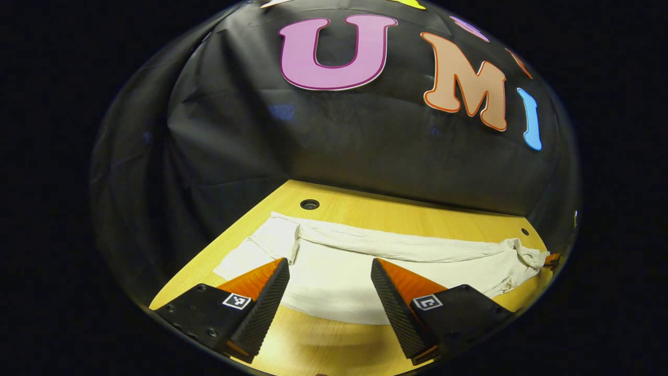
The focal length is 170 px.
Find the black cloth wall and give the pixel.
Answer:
[235,146]

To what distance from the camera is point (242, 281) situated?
0.090m

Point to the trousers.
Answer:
[276,237]

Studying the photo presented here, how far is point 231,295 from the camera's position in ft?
0.211

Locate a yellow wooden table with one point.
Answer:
(417, 214)

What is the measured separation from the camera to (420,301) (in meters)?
0.063
